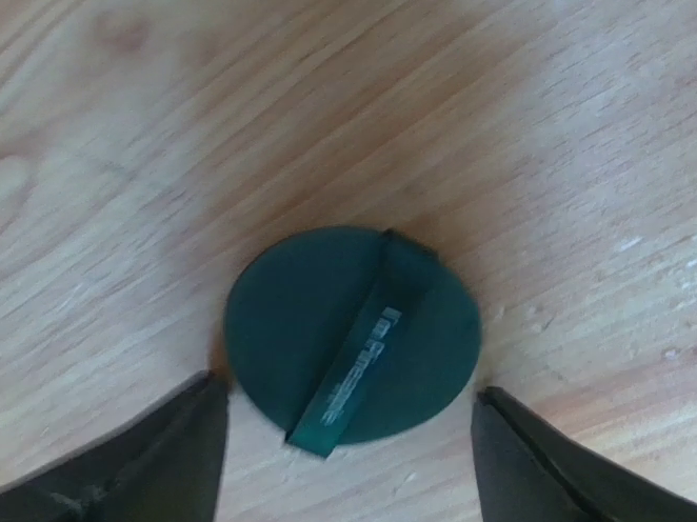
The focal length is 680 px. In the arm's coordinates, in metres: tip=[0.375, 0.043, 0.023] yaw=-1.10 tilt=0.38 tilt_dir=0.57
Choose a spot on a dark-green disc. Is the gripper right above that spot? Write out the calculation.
Dark-green disc: at (353, 319)
Where the gripper would land: (348, 402)
Offset right in the picture ≈ 0.001 m
Offset up in the picture ≈ 0.024 m
Picture right, in the arm's axes = (cos(yaw), sin(yaw)) = (cos(-1.10), sin(-1.10)) = (0.454, -0.891)
Picture up, in the arm's axes = (-sin(yaw), cos(yaw)) = (0.891, 0.454)
Move = offset right × picture right + offset up × picture up = 0.001 × (0.454, -0.891) + 0.024 × (0.891, 0.454) = (0.022, 0.010) m
New position = tip + move = (0.375, 0.043) + (0.022, 0.010) = (0.397, 0.053) m
Distance to move = √(0.022² + 0.010²) = 0.024 m
Lined up (within 0.02 m)? 0.024 ≥ 0.02, so no
